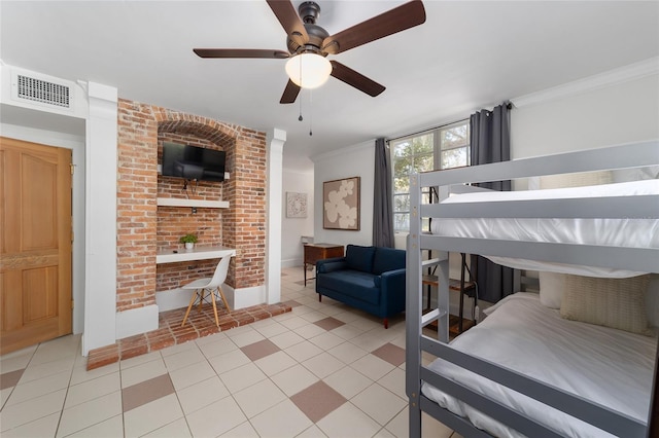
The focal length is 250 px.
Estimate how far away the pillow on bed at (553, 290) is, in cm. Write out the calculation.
Edges: (551, 272), (551, 308)
Physical size ≈ 31.0 cm
Size in pixels = 308 − 272 = 36 px
Depth = focal length × physical size ÷ size in pixels = 250 × 31.0 ÷ 36 = 215.3 cm
